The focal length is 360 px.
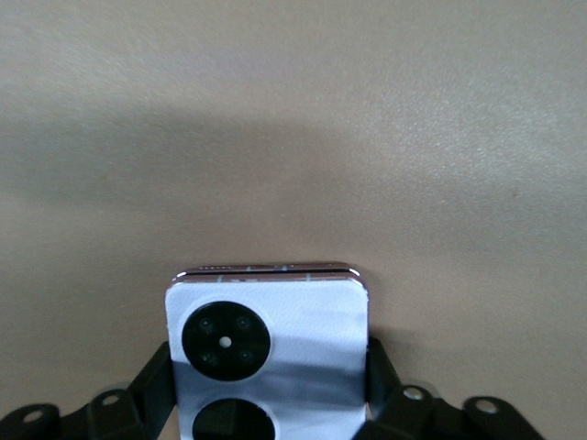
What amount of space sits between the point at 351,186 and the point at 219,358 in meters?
0.080

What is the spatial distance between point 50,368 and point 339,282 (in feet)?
0.427

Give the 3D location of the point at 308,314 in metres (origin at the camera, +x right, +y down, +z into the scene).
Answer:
(0.005, 0.034, 0.130)

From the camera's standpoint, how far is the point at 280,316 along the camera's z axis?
12.9cm

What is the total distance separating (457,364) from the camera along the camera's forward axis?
0.144 metres

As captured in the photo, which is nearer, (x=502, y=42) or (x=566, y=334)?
(x=502, y=42)

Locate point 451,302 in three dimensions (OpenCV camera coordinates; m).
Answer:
(0.061, 0.032, 0.139)

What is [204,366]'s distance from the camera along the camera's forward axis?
13.0 centimetres

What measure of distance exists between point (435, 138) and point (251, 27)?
74 millimetres

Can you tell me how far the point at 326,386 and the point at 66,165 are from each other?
0.129m

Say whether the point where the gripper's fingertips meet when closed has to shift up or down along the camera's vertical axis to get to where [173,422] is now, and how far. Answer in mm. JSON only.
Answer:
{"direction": "down", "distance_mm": 29}

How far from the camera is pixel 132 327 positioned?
0.477ft

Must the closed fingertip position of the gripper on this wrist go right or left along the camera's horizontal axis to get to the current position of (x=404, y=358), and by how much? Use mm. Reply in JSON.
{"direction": "right", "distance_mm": 55}

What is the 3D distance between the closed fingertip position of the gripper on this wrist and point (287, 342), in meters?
0.037

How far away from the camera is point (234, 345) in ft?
0.424

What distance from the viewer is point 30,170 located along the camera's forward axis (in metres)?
0.133

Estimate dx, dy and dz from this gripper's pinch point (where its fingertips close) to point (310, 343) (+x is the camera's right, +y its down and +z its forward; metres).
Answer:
(0.016, -0.015, -0.032)

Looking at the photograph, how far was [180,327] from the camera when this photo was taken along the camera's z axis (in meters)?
0.130

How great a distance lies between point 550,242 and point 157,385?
153 mm

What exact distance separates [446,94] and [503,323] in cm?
9.1

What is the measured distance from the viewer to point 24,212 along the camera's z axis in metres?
0.137

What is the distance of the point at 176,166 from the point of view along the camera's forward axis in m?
0.131

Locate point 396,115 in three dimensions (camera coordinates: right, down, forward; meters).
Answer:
(0.035, -0.037, 0.125)
